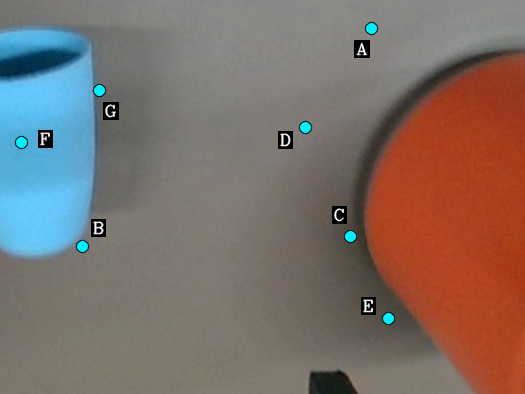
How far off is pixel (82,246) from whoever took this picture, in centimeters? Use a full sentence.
Pixel (82,246) sits 41.9cm from the camera.
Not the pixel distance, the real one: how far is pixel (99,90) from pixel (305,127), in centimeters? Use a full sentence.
Measured point to point, pixel (99,90) and pixel (305,127) are 12.0cm apart.
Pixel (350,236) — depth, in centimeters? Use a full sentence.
The distance between the camera and pixel (350,236) comes out to 46.2cm.
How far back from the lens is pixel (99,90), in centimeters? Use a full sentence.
From the viewpoint of this photo, pixel (99,90) is 37.9cm away.
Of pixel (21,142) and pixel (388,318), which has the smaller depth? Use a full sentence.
Comparing how far pixel (21,142) and pixel (388,318) are from the camera, the nearer is pixel (21,142).
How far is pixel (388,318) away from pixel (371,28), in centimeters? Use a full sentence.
The estimated distance from pixel (371,28) to pixel (388,318) is 19.6cm.
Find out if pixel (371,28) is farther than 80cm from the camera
nope
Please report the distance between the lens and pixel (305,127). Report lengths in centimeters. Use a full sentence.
The camera is separated from pixel (305,127) by 42.0cm.
